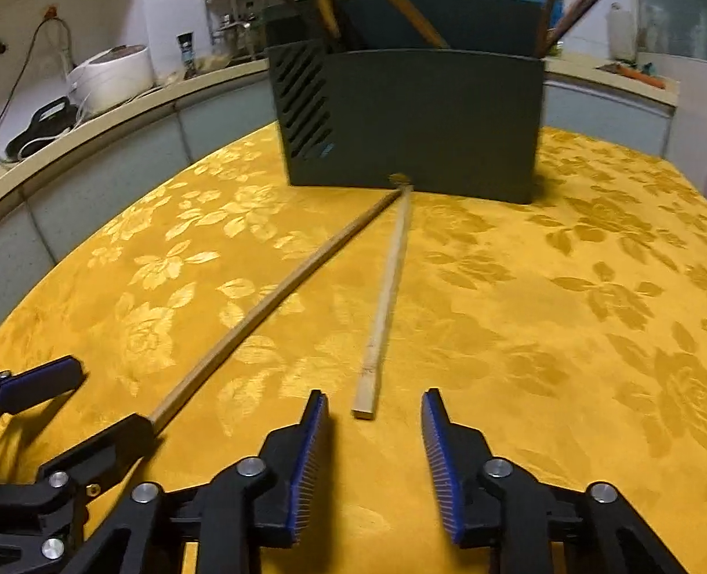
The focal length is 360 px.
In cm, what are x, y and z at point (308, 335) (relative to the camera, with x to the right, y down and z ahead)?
(-2.1, 2.2, 16.4)

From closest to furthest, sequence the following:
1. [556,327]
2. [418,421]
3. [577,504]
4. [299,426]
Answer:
[577,504]
[299,426]
[418,421]
[556,327]

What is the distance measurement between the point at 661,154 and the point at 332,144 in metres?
0.974

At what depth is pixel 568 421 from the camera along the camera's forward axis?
0.368 feet

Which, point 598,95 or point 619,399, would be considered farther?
point 598,95

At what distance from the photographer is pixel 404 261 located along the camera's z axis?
0.657 feet

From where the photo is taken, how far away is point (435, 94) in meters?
0.218

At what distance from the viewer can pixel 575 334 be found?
145mm

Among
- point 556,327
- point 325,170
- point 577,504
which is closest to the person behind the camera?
point 577,504

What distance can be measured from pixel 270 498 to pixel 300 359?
0.085m

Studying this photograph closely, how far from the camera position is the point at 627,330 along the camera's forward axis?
141 mm

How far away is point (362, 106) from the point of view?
9.55 inches

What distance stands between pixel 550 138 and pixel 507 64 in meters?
0.266

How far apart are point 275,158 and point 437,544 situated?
0.387 meters

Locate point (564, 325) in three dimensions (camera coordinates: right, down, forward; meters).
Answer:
(0.101, 0.017, 0.150)

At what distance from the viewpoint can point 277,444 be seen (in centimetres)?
8.8

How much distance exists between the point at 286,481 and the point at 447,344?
9.8 cm

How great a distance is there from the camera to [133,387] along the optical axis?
0.147 m

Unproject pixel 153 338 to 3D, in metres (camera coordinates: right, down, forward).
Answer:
(-0.110, 0.026, 0.173)

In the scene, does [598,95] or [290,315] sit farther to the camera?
[598,95]

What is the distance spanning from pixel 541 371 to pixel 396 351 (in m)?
0.064

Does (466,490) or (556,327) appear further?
(556,327)

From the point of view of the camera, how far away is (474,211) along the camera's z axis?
0.242 m
